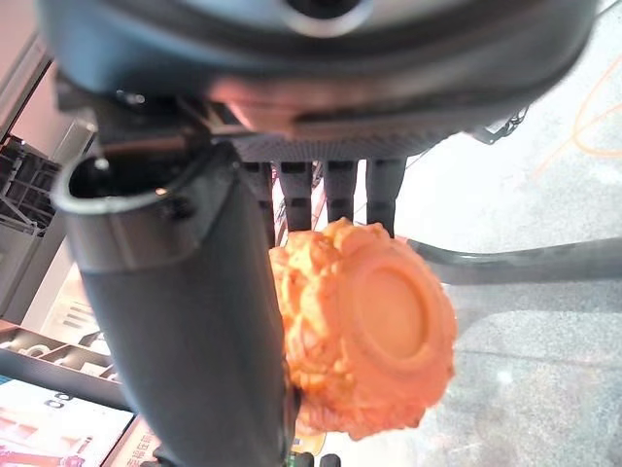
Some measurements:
deeper of pixel column 303, row 351 and pixel column 498, row 235 ... Pixel column 498, row 235
camera depth of pixel column 461, row 227 ... 73 centimeters
closer one (pixel column 167, row 251, pixel column 299, row 331) ... Pixel column 167, row 251
pixel column 301, row 218/pixel column 517, row 178 farther from lens ... Pixel column 517, row 178
